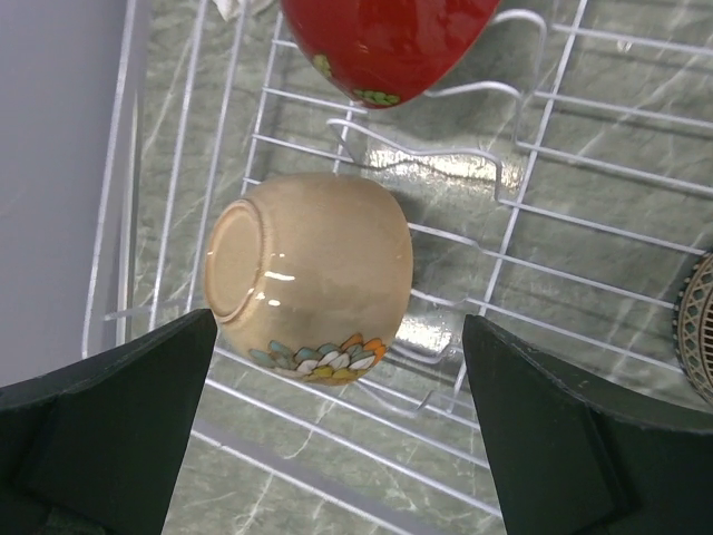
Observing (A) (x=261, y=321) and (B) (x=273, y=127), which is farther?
(B) (x=273, y=127)

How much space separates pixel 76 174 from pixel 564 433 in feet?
1.290

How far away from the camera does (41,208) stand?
0.330 metres

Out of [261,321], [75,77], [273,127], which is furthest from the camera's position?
[75,77]

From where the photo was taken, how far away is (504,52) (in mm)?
253

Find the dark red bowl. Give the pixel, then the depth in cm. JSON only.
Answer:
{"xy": [383, 45], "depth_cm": 17.6}

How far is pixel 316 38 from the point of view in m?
0.185

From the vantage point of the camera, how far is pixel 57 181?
33.7cm

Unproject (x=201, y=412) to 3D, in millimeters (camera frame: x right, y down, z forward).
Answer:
(-128, 118, 360)

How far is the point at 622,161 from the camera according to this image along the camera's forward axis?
24.1cm

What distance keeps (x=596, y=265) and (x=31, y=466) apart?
0.877 feet

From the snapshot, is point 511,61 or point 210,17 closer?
point 511,61

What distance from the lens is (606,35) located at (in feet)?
0.770

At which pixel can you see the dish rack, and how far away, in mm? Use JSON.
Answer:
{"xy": [535, 145], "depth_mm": 250}

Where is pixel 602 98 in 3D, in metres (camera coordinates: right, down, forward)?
(0.138, -0.096, 0.240)

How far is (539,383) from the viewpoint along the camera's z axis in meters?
0.088

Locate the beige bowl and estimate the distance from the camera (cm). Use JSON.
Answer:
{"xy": [312, 273], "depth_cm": 18.2}

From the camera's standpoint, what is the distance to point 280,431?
13.29 inches

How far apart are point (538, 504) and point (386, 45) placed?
166mm

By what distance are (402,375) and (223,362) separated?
0.145m
